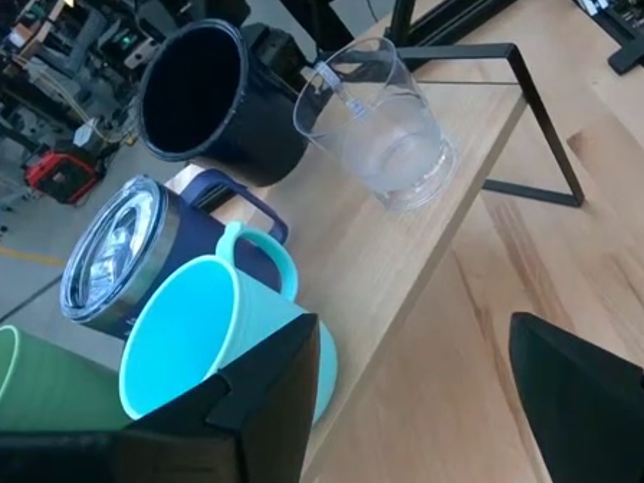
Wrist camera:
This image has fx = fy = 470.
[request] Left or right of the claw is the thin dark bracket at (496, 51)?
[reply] right
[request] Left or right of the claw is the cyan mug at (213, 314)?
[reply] left
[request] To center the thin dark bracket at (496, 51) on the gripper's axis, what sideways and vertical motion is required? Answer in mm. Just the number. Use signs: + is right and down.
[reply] 64, -77
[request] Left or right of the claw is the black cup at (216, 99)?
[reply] left
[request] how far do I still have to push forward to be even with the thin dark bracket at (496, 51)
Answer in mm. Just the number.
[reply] 213
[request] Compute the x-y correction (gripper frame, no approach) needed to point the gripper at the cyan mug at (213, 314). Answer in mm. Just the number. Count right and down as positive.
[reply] -105, 69
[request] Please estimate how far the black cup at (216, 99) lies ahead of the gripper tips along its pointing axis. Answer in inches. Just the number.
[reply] 11.1
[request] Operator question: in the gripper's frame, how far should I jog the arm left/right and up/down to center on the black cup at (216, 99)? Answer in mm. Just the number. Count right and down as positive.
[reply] -134, -47
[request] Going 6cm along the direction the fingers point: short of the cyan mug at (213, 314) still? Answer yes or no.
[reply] yes
